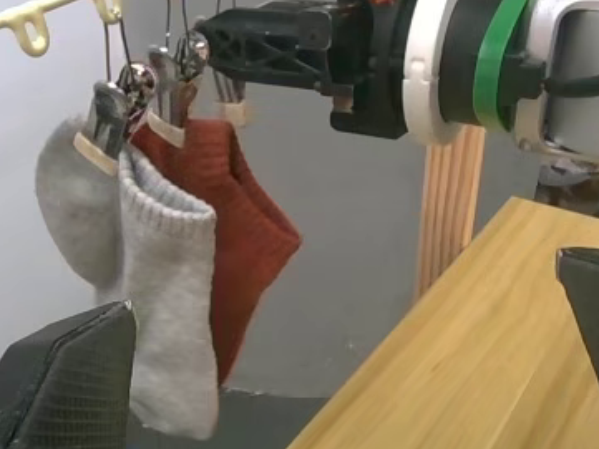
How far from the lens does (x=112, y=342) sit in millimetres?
96

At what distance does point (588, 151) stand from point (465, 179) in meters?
0.297

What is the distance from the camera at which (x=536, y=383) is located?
1.338 feet

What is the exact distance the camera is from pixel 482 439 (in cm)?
37.3

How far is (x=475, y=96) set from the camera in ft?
0.703

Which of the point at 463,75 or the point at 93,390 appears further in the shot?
the point at 463,75

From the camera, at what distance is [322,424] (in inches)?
15.01

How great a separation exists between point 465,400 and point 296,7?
267 millimetres

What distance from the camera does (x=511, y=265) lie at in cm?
51.4

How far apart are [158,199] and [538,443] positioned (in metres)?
0.257

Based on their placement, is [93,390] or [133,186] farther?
[133,186]

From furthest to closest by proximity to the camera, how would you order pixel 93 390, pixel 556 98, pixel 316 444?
pixel 316 444 > pixel 556 98 > pixel 93 390

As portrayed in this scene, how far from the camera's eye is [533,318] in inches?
18.08

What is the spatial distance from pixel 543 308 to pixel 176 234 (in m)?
0.304

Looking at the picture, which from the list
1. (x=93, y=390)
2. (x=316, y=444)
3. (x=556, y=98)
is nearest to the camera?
(x=93, y=390)

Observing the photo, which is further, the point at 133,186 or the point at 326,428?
the point at 326,428

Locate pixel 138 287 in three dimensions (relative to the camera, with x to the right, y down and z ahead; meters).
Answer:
(-0.070, 0.028, 0.287)

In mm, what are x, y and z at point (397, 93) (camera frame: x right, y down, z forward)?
(34, -46, 235)

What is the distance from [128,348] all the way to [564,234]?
0.520m

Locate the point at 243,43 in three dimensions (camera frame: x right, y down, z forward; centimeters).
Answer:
(-2.1, -6.5, 24.4)

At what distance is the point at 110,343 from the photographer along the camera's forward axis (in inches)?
3.74

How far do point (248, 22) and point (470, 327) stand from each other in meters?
0.293

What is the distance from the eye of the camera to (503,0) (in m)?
0.209
